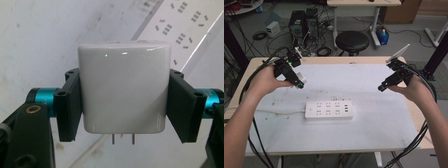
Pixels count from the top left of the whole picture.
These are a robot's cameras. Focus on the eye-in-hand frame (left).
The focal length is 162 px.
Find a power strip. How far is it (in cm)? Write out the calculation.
Pixel: (188, 18)
Edges: (164, 0), (208, 31)
Apparent size = √((208 - 164)² + (31 - 0)²) = 54 px
Actual size ≈ 8.4 cm
Distance from the camera = focal length · actual size / apparent size = 162 · 8.4 / 54 = 25.2 cm
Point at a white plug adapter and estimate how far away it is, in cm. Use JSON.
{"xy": [122, 88], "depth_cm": 9.1}
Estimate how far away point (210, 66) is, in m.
0.276
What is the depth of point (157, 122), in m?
0.096
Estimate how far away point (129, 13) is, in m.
0.281
